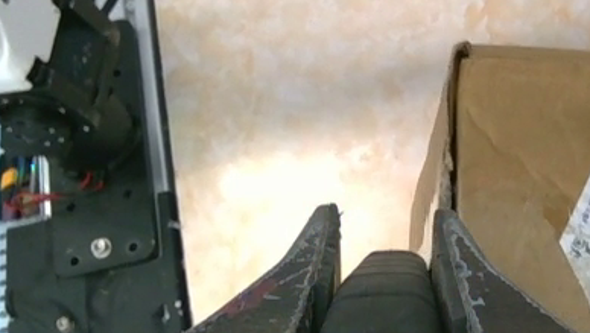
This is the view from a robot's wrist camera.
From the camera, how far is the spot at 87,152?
45.9 centimeters
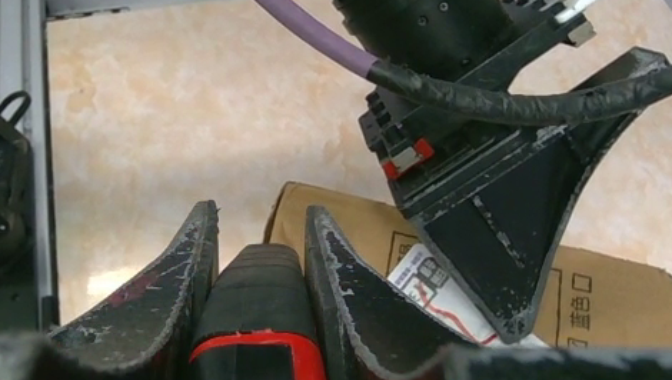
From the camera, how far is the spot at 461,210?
22.5 centimeters
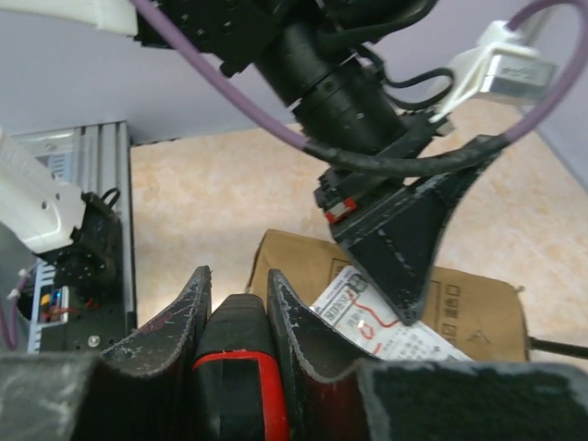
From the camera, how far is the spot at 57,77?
58.5 centimeters
